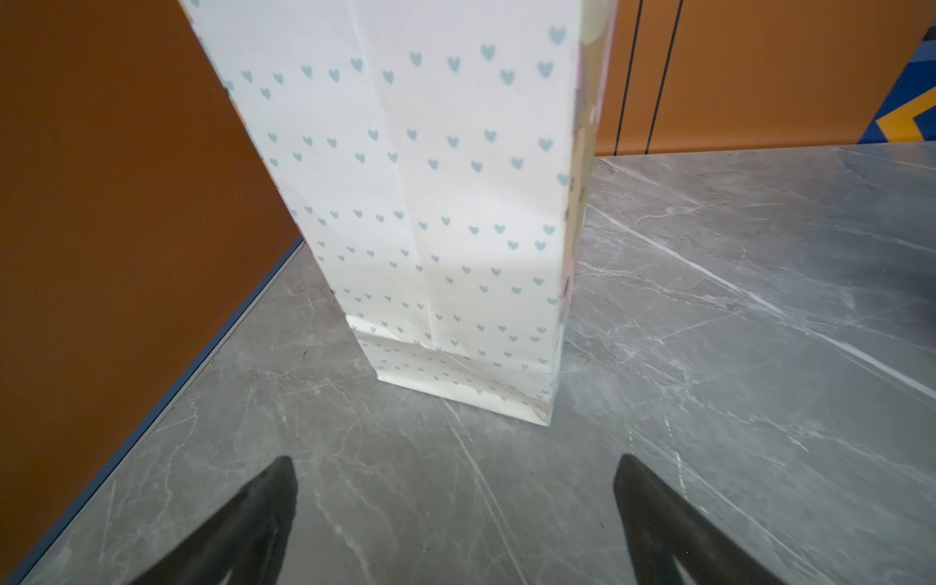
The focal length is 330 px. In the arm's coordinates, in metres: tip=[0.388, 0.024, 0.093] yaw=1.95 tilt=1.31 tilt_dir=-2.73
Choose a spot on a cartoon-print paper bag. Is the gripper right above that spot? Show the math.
Cartoon-print paper bag: pixel (417, 110)
Where the gripper would land: (477, 550)
Offset right in the picture ≈ 0.001 m
Offset up in the picture ≈ 0.061 m
Picture right, in the arm's axes = (cos(yaw), sin(yaw)) = (cos(1.95), sin(1.95)) = (-0.370, 0.929)
Picture up, in the arm's axes = (-sin(yaw), cos(yaw)) = (-0.929, -0.370)
Move = offset right × picture right + offset up × picture up = 0.001 × (-0.370, 0.929) + 0.061 × (-0.929, -0.370) = (-0.057, -0.022) m
New position = tip + move = (0.388, 0.024) + (-0.057, -0.022) = (0.331, 0.002) m
Length of the move = √((-0.057)² + (-0.022)²) = 0.061 m
Lined up (within 0.02 m)? 0.061 ≥ 0.02, so no
